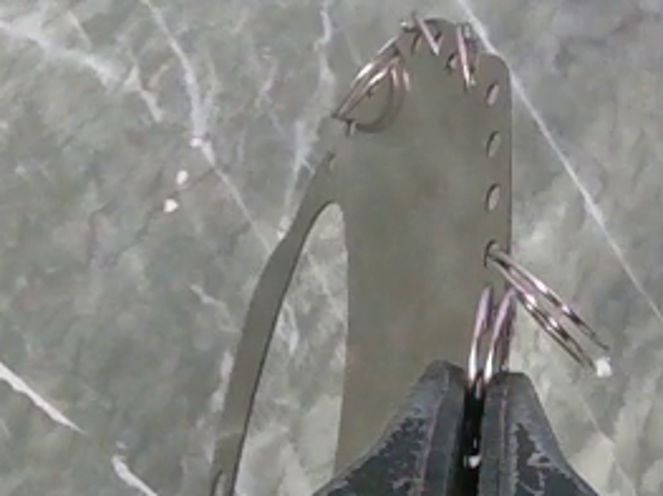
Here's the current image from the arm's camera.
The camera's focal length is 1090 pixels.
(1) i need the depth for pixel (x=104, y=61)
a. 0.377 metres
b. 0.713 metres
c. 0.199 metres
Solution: a.
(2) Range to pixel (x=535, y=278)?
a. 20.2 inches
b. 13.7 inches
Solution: b.
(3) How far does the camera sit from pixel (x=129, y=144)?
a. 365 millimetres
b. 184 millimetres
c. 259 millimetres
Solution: a.
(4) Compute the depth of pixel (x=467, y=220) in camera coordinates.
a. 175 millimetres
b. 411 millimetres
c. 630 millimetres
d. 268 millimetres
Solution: a.
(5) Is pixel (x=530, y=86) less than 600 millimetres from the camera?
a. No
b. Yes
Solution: b.
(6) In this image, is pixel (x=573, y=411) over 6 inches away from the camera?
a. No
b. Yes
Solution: b.
